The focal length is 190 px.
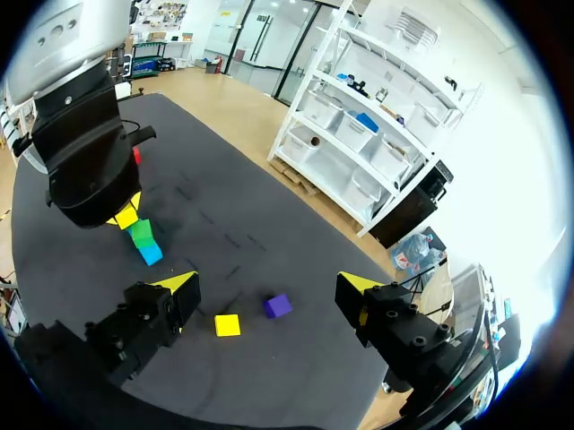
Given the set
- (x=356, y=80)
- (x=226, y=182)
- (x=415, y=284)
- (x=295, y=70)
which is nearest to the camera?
(x=226, y=182)

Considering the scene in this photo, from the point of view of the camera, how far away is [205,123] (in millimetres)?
1776

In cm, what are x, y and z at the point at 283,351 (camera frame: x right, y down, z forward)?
(1.4, 22.6, 23.7)

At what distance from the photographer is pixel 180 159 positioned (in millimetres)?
410

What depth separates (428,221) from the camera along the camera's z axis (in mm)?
1378

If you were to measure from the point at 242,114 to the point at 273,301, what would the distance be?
2.364 metres

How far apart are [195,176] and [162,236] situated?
6.38 inches

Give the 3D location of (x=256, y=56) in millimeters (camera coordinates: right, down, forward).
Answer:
(-337, -2761, 2615)

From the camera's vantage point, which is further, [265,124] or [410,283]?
[265,124]

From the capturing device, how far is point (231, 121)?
197.1 cm

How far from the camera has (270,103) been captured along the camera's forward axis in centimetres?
275.2

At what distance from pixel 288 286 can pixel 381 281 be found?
26.0cm

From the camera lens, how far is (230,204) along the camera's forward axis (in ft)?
1.257

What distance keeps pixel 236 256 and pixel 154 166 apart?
0.281m

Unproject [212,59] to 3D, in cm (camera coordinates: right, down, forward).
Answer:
(-131.0, -313.3, 289.8)

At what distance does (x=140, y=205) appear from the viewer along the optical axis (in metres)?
0.298

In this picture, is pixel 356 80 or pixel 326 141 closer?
pixel 356 80

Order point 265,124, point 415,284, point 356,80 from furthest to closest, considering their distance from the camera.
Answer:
1. point 265,124
2. point 356,80
3. point 415,284

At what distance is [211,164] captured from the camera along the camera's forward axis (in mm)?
436

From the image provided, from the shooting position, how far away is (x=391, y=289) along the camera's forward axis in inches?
2.80

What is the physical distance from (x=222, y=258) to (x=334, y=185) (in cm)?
146.5

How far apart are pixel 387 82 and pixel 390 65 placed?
17.8 cm
